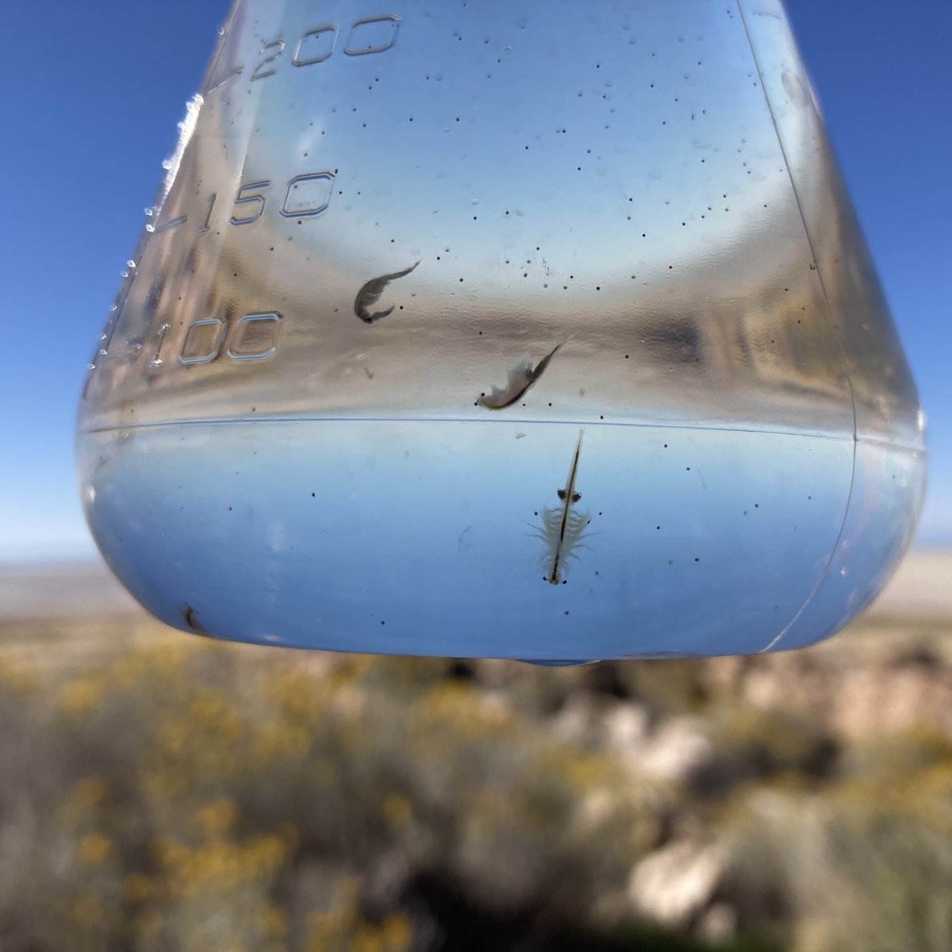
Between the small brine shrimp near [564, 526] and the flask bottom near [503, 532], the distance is 0.2 inches.
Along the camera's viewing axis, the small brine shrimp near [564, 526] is 5.0 inches out.
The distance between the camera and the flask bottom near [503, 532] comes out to 5.0 inches.
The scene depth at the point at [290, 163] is 5.3 inches.
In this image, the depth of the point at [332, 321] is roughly 5.0 inches.
